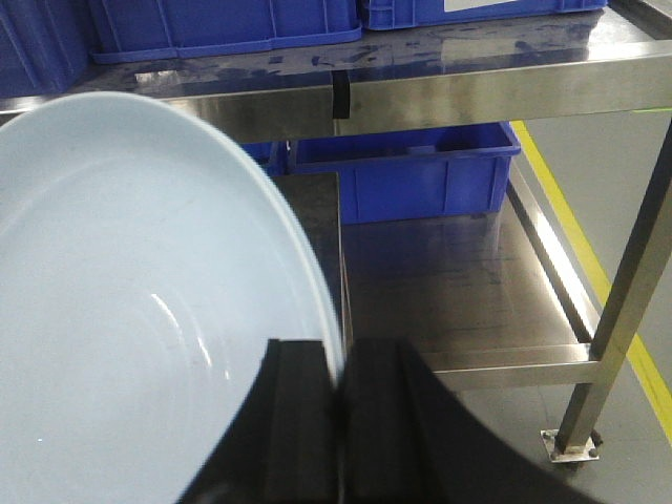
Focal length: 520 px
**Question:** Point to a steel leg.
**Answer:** (620, 316)

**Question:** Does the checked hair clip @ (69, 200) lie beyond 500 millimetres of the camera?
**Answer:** No checked hair clip in view.

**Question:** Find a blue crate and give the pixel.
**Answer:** (420, 173)

